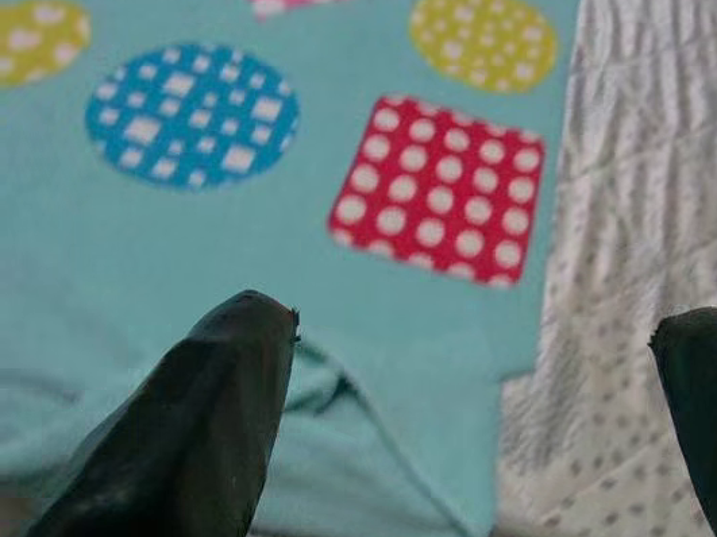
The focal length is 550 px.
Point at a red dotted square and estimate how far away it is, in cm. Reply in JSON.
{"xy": [438, 196], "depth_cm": 38.8}
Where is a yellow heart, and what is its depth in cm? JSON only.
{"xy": [45, 33], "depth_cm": 38.3}
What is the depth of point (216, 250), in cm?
33.4
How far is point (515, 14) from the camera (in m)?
0.497
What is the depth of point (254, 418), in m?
0.081
